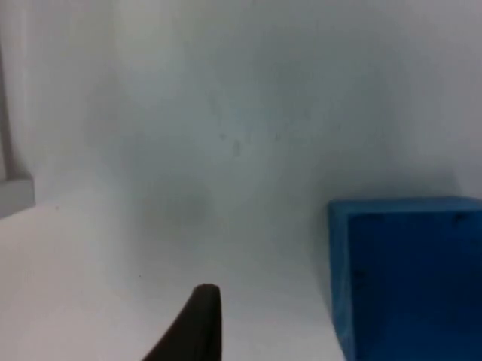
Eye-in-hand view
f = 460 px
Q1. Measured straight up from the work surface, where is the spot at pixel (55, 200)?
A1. 0.000 meters

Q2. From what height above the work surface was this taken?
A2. 0.189 meters

